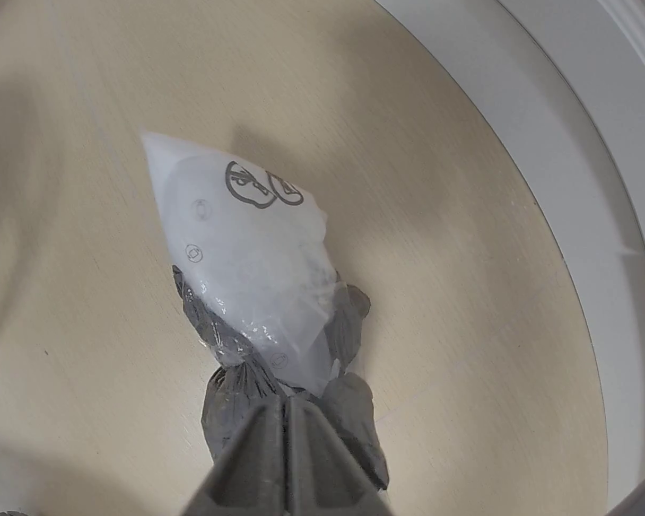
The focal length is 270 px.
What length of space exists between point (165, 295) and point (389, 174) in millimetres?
182

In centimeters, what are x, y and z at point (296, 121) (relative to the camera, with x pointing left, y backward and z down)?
(1.7, -18.6, -9.9)

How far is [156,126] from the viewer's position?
0.577 feet

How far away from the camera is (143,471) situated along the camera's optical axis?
166 millimetres

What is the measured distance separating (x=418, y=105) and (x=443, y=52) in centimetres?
5.1

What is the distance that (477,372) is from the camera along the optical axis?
195mm

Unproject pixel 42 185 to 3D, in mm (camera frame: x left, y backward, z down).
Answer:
(249, -165, -68)

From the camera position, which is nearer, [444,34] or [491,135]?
[444,34]

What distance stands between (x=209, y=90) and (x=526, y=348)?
0.33 m

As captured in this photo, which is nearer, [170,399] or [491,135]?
[170,399]

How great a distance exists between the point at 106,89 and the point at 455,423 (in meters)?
0.41

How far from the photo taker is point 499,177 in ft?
0.66

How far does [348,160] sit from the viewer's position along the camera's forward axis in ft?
0.62

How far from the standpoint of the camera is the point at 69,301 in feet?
0.54

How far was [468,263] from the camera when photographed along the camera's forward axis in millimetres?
196

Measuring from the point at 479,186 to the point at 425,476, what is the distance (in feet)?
0.78

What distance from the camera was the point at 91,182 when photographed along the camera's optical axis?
0.557 feet

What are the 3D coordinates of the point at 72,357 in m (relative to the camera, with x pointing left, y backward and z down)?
(0.207, -0.163, 0.085)

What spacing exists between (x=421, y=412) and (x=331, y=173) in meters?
0.19

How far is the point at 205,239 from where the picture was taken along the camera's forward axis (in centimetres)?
9.2
